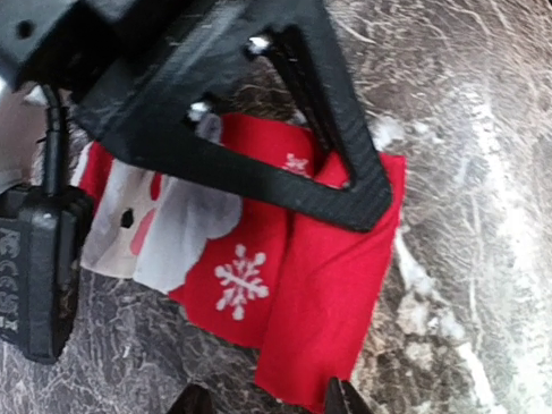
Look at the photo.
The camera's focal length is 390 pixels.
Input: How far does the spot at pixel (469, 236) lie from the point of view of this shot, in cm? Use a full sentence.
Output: The distance from the camera to the spot at pixel (469, 236) is 12.3 cm.
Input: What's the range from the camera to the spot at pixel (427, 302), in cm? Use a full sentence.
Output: The distance from the camera to the spot at pixel (427, 302) is 12.4 cm.
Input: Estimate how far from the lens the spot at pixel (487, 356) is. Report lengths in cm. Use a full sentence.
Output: From the lens, the spot at pixel (487, 356) is about 11.3 cm away.
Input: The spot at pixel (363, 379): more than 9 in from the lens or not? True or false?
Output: False
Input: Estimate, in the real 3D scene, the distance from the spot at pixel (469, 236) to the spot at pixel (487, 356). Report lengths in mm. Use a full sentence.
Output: The spot at pixel (469, 236) and the spot at pixel (487, 356) sit about 42 mm from each other.
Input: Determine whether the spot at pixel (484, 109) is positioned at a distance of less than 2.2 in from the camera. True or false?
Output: False
